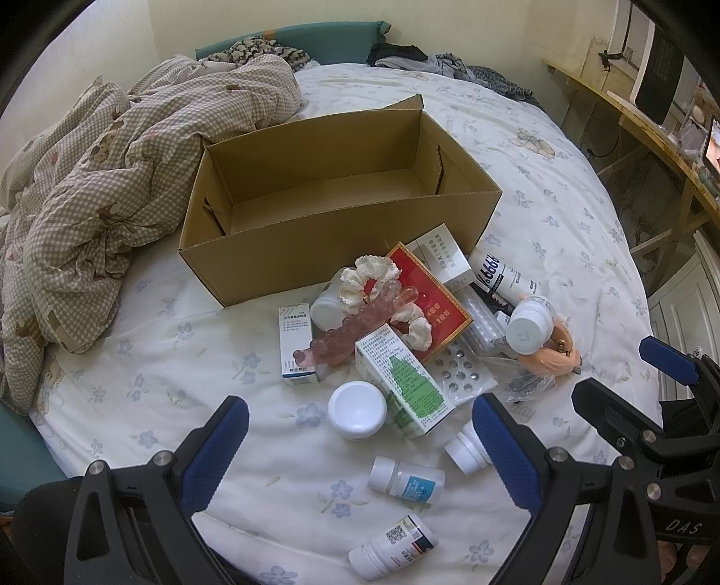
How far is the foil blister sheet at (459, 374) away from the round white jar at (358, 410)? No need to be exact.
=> 9 cm
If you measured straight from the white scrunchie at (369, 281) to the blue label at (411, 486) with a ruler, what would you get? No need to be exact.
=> 15 cm
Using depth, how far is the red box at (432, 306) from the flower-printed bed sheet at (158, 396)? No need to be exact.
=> 27 cm
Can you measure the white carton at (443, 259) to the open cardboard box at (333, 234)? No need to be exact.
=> 9 cm
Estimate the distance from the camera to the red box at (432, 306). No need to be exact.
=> 19 cm
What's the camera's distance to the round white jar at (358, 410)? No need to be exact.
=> 17 cm
